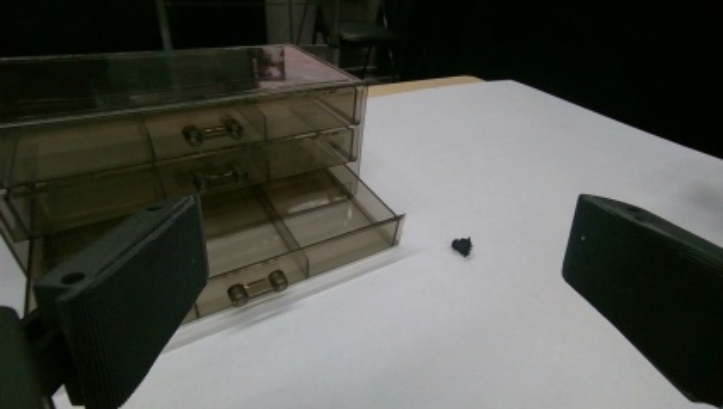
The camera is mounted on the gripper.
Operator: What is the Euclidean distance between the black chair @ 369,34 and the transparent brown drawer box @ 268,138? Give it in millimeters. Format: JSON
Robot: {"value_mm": 1908}
